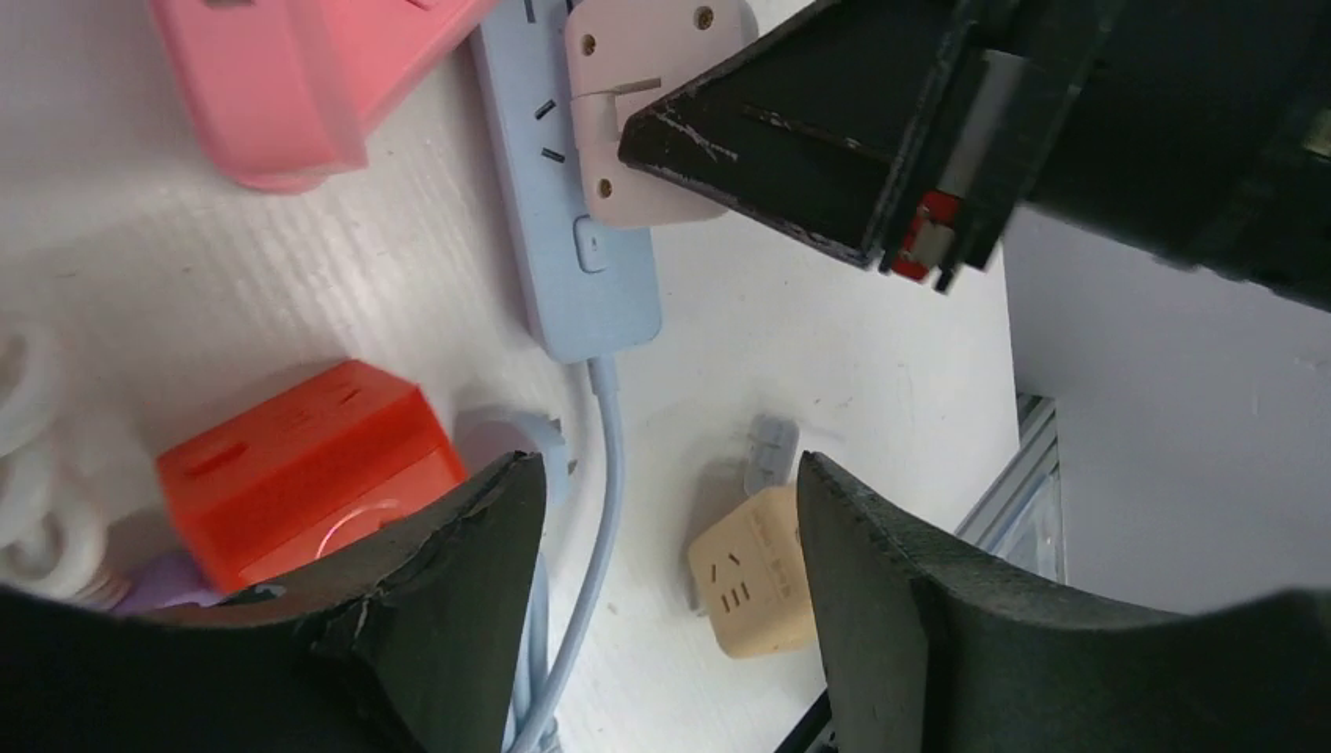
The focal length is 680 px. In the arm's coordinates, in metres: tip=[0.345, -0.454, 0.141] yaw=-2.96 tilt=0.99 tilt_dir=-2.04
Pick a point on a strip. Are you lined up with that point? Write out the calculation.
Strip: pixel (573, 253)
Going straight down, the gripper lands at: (427, 394)
Error right in the picture ~ 0.043 m
Error up in the picture ~ 0.050 m
Picture right, in the arm's axes = (cos(yaw), sin(yaw)) = (cos(-2.96), sin(-2.96)) = (-0.984, -0.181)
Picture up, in the arm's axes = (-sin(yaw), cos(yaw)) = (0.181, -0.984)
Move = error right * picture right + error up * picture up = 0.043 * (-0.984, -0.181) + 0.050 * (0.181, -0.984) = (-0.033, -0.057) m
New position = tip + move = (0.345, -0.454) + (-0.033, -0.057) = (0.312, -0.511) m
Distance to move = sqrt((-0.033)**2 + (-0.057)**2) = 0.066 m
Lined up (within 0.02 m)? 0.066 >= 0.02, so no
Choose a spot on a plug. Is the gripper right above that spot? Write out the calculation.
Plug: pixel (631, 102)
Going straight down, the gripper lands at: (427, 394)
Error right in the picture ~ 0.042 m
Error up in the picture ~ 0.095 m
Picture right, in the arm's axes = (cos(yaw), sin(yaw)) = (cos(-2.96), sin(-2.96)) = (-0.984, -0.181)
Picture up, in the arm's axes = (-sin(yaw), cos(yaw)) = (0.181, -0.984)
Move = error right * picture right + error up * picture up = 0.042 * (-0.984, -0.181) + 0.095 * (0.181, -0.984) = (-0.024, -0.101) m
New position = tip + move = (0.345, -0.454) + (-0.024, -0.101) = (0.321, -0.555) m
Distance to move = sqrt((-0.024)**2 + (-0.101)**2) = 0.104 m
Lined up (within 0.02 m)? 0.104 >= 0.02, so no
